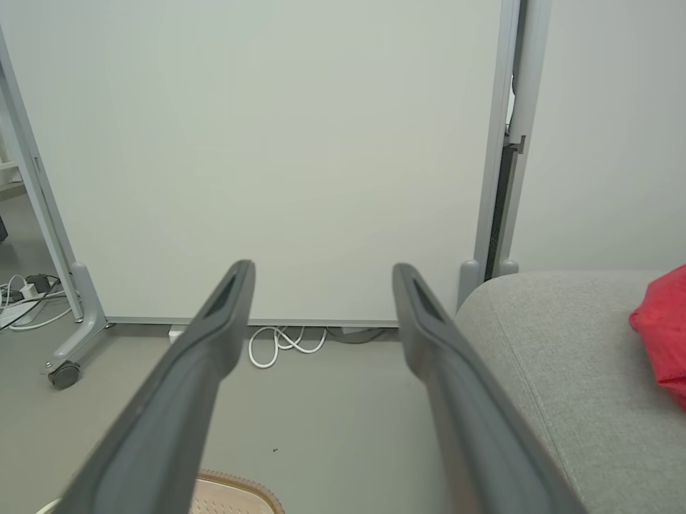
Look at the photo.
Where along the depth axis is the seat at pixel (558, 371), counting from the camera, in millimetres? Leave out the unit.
326
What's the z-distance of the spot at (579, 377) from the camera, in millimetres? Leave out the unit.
312
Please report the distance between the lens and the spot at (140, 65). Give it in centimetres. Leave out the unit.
64.8
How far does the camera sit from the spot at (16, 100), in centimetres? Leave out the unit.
68.8
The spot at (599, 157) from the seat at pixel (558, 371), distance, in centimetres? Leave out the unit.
53.6
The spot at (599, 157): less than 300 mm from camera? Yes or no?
no
